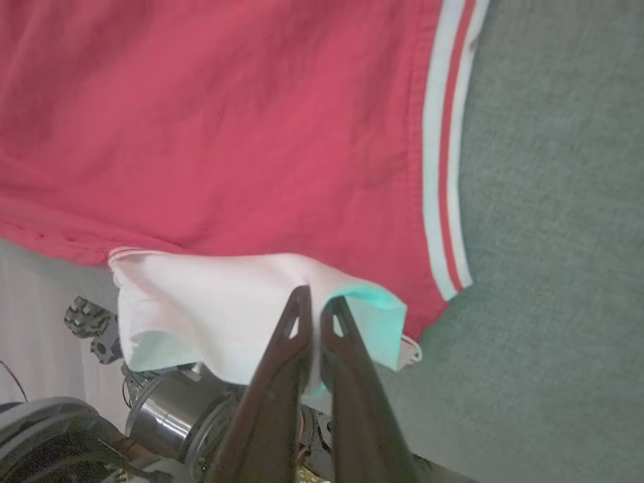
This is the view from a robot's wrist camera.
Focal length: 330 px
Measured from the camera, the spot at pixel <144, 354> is 5.0 in away.
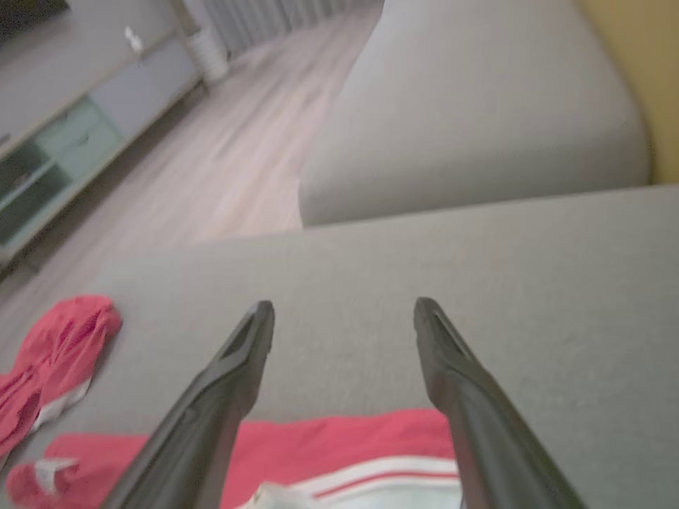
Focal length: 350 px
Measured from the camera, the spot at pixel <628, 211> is 13.1 in away.
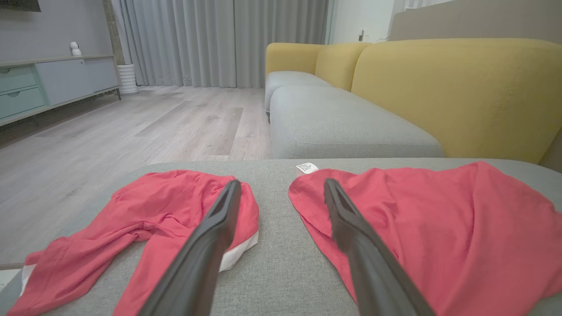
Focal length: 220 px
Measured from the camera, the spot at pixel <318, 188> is 12.3 in away.
